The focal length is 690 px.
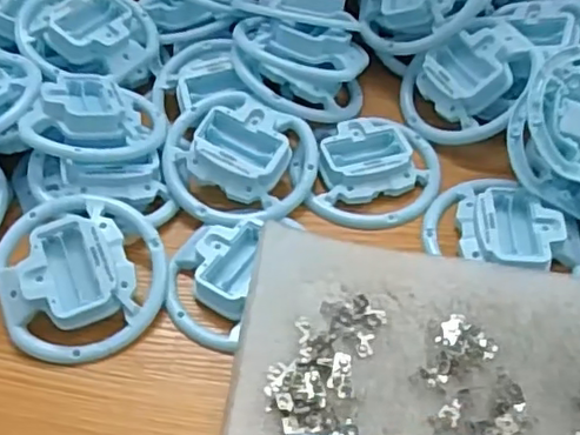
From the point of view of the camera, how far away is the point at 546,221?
438mm

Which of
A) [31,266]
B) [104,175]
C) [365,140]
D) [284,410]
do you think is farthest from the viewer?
[365,140]

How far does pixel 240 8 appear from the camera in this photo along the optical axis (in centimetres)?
53.1

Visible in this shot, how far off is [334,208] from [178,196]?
10.5 centimetres

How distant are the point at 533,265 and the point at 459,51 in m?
0.173

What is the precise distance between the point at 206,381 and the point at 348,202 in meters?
0.155

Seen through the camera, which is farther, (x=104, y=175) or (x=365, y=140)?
(x=365, y=140)

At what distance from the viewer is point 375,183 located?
18.24 inches

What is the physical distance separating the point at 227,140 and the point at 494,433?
0.798 feet

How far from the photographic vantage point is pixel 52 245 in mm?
405

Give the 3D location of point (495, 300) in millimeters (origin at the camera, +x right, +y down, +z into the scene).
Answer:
(121, 49, 409)

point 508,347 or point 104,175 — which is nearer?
point 508,347

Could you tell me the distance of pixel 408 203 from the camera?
466 millimetres

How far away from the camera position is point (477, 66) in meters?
0.493

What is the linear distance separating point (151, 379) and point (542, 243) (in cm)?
24.9

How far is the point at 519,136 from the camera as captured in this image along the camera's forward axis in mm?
451

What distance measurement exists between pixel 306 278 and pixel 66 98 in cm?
20.0

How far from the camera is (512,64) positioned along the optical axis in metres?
0.486

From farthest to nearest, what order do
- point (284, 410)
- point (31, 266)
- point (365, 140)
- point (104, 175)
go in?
point (365, 140) → point (104, 175) → point (31, 266) → point (284, 410)

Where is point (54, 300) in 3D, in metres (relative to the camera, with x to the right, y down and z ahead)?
(-0.134, 0.047, 0.386)

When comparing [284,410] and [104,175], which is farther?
[104,175]

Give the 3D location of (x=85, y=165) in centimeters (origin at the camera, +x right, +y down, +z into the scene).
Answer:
(-13.1, -3.4, 43.7)

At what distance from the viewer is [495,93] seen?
48.2 centimetres
